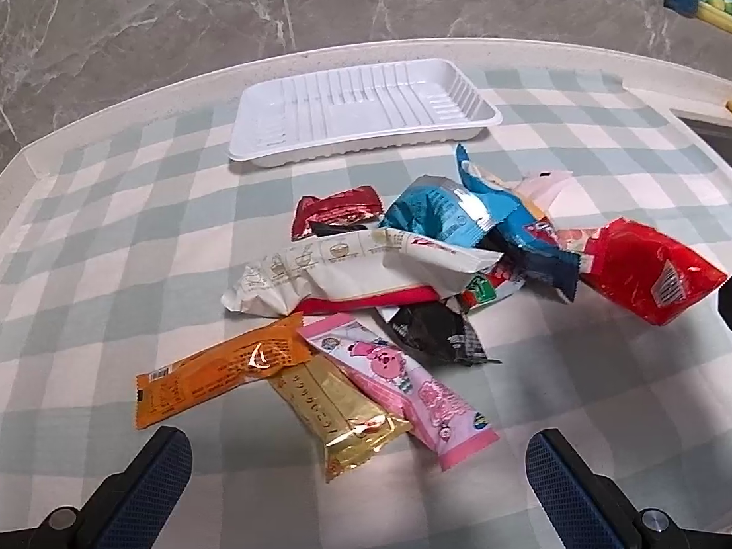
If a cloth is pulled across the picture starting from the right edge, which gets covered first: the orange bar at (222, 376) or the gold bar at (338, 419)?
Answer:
the gold bar
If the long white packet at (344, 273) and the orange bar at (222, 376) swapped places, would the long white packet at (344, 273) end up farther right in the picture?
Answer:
no
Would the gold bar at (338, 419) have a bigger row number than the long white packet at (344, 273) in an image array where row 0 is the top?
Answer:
yes
